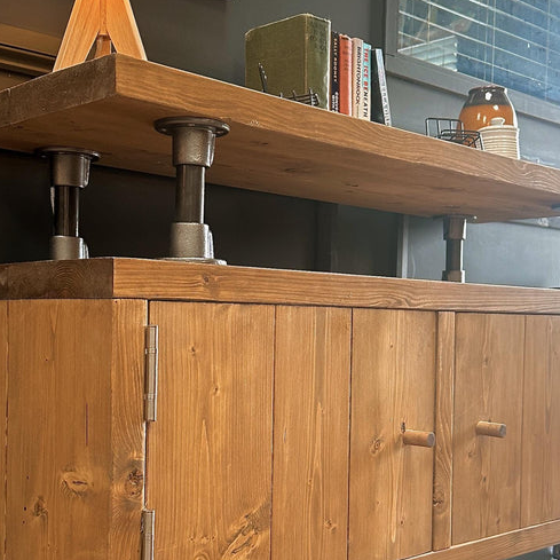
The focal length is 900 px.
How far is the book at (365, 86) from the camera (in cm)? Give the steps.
Endpoints: (366, 43), (365, 120)
Actual size ≈ 13.8 cm
Apparent size = √((366 − 365)² + (120 − 43)²) = 77 px
Distance from the camera = focal length × actual size / apparent size = 900 × 13.8 / 77 = 161.3 cm
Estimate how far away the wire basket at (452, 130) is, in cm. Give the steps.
Endpoints: (424, 124), (480, 137)
Actual size ≈ 11.6 cm
Apparent size = √((480 − 424)² + (137 − 124)²) = 57 px
Distance from the camera = focal length × actual size / apparent size = 900 × 11.6 / 57 = 183.2 cm
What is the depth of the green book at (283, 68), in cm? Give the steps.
Endpoints: (304, 14), (305, 104)
Actual size ≈ 15.0 cm
Apparent size = √((305 − 304)² + (104 − 14)²) = 90 px
Distance from the camera = focal length × actual size / apparent size = 900 × 15.0 / 90 = 150.0 cm
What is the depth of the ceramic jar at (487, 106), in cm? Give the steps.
Endpoints: (458, 117), (516, 117)
Actual size ≈ 12.1 cm
Apparent size = 516 − 458 = 58 px
Distance from the camera = focal length × actual size / apparent size = 900 × 12.1 / 58 = 187.8 cm
